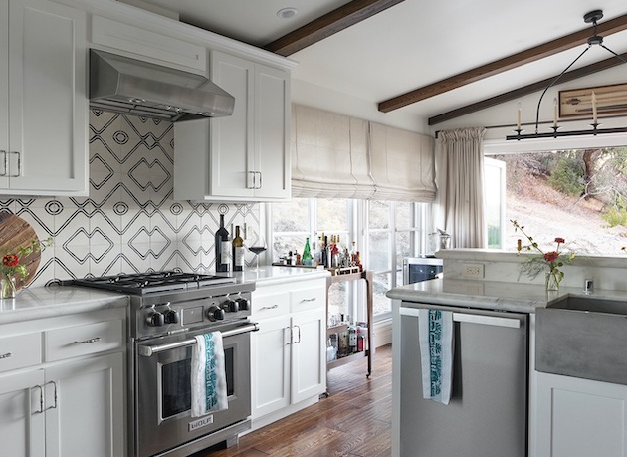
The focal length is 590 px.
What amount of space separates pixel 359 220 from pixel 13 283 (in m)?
3.37

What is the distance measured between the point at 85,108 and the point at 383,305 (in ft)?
13.0

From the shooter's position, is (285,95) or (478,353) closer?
(478,353)

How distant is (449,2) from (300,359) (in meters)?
2.55

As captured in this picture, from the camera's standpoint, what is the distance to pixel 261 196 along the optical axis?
3859mm

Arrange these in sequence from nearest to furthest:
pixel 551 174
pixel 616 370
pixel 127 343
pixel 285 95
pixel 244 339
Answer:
pixel 616 370
pixel 127 343
pixel 244 339
pixel 285 95
pixel 551 174

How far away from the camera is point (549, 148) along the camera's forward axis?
5989 millimetres

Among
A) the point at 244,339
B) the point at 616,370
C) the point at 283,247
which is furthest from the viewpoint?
the point at 283,247

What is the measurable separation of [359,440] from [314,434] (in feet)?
0.92

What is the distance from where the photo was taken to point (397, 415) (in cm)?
300

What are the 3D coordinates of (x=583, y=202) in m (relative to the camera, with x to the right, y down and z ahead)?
(2.83, -0.27, 6.15)

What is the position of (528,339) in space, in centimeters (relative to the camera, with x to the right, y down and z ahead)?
(96, 49, 262)

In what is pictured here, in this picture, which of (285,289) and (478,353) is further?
(285,289)

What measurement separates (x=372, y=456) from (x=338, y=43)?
9.15ft

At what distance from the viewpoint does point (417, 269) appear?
601 cm

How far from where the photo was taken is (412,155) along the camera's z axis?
6160 millimetres

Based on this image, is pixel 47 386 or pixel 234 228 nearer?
pixel 47 386

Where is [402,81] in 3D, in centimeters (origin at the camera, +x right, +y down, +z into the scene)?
(80, -133, 527)

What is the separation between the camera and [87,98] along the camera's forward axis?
2.90 m

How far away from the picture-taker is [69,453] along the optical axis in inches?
102

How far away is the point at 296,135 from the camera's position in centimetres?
458

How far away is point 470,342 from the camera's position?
9.02ft

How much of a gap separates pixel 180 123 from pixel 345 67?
5.43ft
